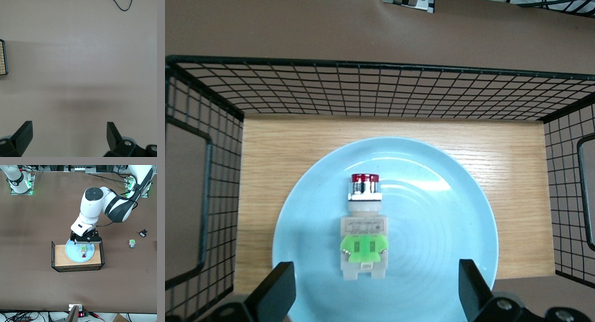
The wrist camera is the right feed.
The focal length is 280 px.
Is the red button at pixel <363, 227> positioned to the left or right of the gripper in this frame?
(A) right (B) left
B
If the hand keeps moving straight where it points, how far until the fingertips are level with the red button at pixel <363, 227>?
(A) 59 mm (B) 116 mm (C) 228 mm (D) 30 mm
A
